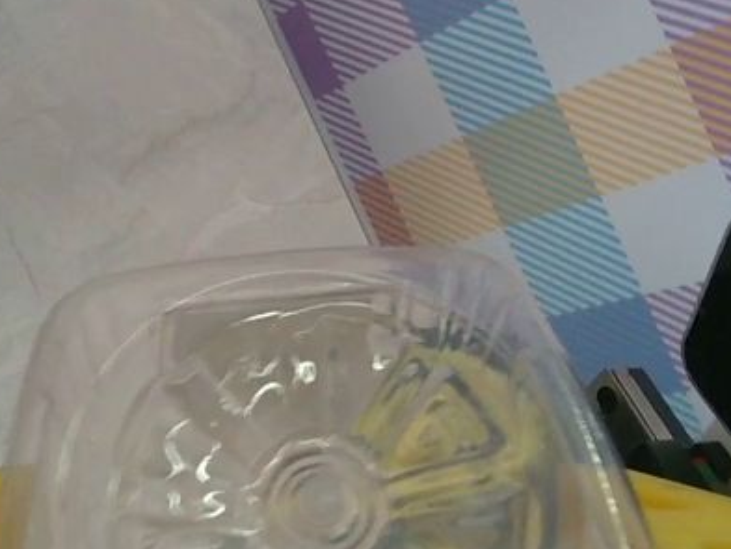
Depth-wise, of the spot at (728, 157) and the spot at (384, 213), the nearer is the spot at (728, 157).
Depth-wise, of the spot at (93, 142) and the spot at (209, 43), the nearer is the spot at (93, 142).
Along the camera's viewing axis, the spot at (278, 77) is 0.58 meters out.
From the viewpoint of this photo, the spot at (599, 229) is 0.61 meters away.
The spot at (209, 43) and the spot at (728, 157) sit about 0.39 meters from each other.
